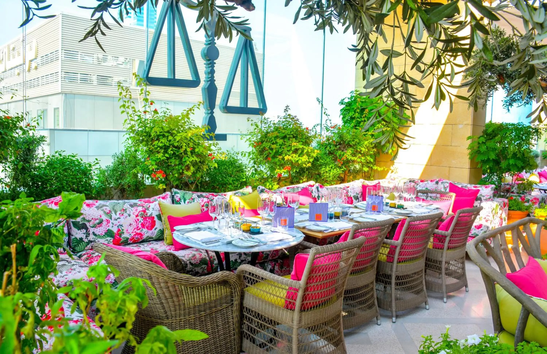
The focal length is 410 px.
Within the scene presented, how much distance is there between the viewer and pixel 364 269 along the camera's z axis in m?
3.31

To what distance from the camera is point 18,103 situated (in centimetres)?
459

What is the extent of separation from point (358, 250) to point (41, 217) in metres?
2.15

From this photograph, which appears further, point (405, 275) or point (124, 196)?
point (124, 196)

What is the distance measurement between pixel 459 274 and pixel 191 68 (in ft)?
13.6

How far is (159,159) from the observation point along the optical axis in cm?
432

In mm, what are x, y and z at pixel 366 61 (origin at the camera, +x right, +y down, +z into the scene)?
(268, -335, 1189)

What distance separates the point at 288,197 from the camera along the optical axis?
3871 millimetres

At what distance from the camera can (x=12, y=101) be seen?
4.52 meters

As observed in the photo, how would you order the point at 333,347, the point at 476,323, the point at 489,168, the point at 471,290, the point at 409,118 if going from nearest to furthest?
1. the point at 409,118
2. the point at 333,347
3. the point at 476,323
4. the point at 471,290
5. the point at 489,168

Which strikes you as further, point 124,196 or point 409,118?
point 124,196

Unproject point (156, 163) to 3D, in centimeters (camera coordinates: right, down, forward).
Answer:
(-126, -14, 440)

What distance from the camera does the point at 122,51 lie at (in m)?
5.12

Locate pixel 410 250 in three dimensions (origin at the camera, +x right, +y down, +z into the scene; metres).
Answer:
(1.21, 0.65, 3.63)

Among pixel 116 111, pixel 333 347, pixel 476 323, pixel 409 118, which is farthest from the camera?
pixel 116 111

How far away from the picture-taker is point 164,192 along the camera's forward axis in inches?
189

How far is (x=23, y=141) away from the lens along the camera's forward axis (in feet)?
12.2

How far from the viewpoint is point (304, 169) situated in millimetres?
5980

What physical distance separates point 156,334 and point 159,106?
5180mm

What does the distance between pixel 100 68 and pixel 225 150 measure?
79.8 inches

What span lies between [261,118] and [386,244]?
3.39 metres

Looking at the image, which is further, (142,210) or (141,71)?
(141,71)

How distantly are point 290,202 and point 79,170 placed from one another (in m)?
2.03
